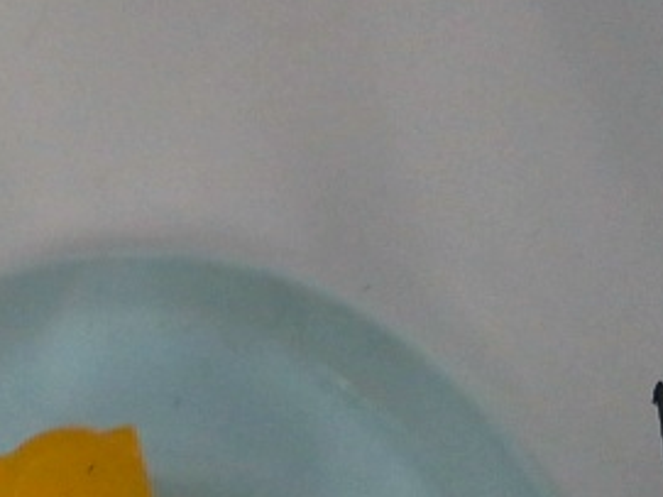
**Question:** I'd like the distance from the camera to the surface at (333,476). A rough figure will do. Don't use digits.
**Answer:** two hundred twenty-five millimetres

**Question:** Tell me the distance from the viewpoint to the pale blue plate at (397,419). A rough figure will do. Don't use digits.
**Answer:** two hundred thirty-one millimetres

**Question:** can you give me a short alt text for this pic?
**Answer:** yellow object on a pale blue plate

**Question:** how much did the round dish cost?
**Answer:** there's no way to tell its price from the photo.

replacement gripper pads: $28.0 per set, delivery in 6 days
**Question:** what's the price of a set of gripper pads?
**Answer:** a set of gripper pads costs $28.0.

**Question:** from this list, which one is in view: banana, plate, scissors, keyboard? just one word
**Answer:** plate

